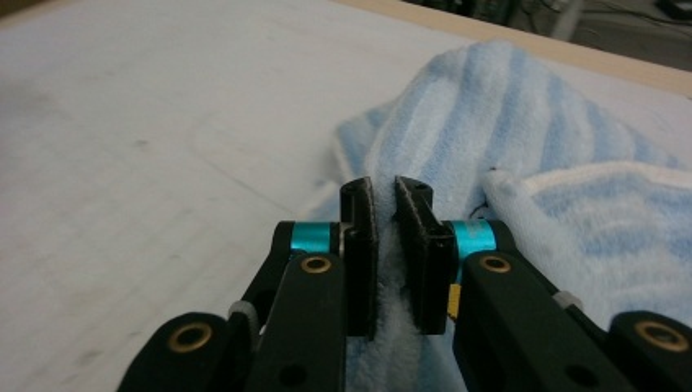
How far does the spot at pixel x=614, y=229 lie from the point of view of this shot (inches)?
6.3 in.

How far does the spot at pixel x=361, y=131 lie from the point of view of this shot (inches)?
8.8 in.

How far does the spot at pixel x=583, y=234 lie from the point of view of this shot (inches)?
6.2 in.

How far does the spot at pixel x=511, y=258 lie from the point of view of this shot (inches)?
2.7 in.

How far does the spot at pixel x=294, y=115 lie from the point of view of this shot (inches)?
10.1 in.

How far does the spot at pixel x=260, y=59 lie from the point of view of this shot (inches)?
12.2 in.

